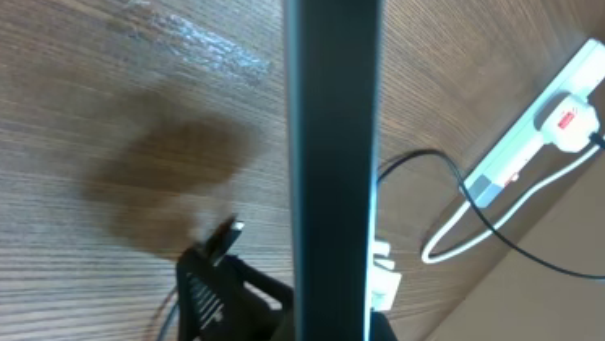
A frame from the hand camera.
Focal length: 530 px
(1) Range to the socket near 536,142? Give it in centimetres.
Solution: 52.8cm
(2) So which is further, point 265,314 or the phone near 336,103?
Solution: point 265,314
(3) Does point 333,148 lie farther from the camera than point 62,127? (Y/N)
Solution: N
